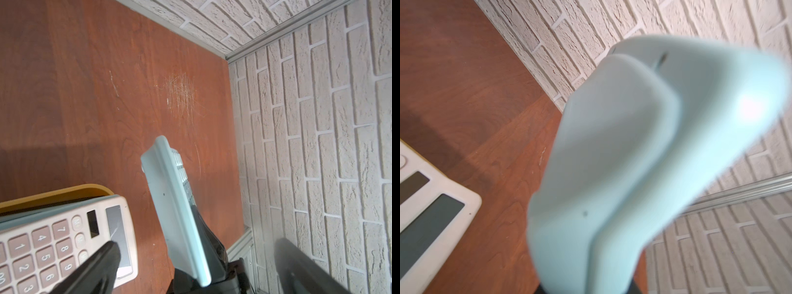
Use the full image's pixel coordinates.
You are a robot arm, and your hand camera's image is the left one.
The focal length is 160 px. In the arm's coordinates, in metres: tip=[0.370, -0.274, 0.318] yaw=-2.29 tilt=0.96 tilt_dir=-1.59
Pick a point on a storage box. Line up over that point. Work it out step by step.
Storage box: at (30, 201)
Going straight down, the gripper lands at: (92, 200)
Error right in the picture: about -0.061 m
Error up in the picture: about 0.004 m
Picture right, in the arm's axes = (cos(yaw), sin(yaw)) = (cos(-2.29), sin(-2.29)) = (-0.659, -0.752)
Picture up, in the arm's axes = (-sin(yaw), cos(yaw)) = (0.752, -0.659)
Move = error right * picture right + error up * picture up = -0.061 * (-0.659, -0.752) + 0.004 * (0.752, -0.659) = (0.043, 0.043) m
Target = tip + move = (0.370, -0.274) + (0.043, 0.043) = (0.413, -0.231) m
Length of the move = sqrt(0.043^2 + 0.043^2) = 0.061 m
Lined up to begin with (within 0.02 m)? 0.061 >= 0.02, so no
